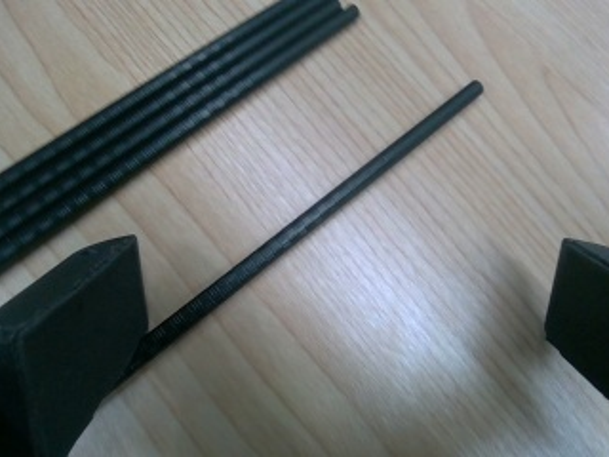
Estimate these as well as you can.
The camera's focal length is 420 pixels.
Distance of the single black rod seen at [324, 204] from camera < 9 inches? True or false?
true

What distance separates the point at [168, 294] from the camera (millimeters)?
Maybe 97 millimeters.

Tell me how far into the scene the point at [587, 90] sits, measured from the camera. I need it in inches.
4.6 inches or so.

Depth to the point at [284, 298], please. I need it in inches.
Roughly 3.8 inches from the viewpoint.

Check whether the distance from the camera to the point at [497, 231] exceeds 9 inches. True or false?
false

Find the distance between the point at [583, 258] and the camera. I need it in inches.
Close to 2.9 inches.

